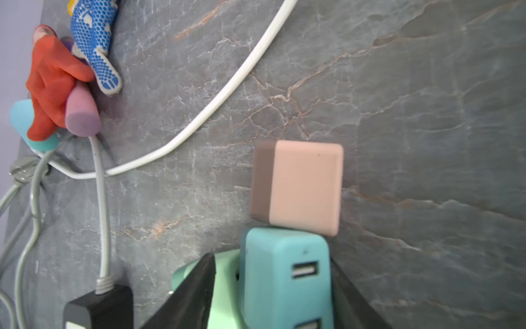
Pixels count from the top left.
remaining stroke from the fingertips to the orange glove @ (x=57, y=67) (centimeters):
19
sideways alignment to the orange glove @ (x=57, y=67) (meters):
left: 0.25
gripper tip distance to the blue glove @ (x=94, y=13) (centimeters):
31
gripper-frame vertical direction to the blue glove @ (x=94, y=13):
up
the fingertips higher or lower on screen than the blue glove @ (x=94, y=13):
lower
